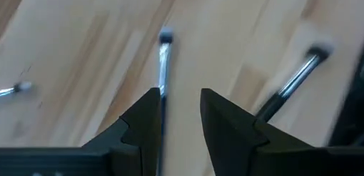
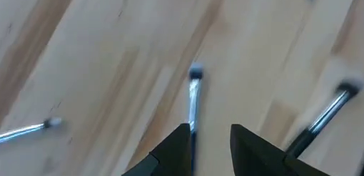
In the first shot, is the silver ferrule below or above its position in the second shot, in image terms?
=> Above.
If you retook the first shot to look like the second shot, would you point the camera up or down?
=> Up.
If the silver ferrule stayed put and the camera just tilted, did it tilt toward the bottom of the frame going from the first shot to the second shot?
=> No.
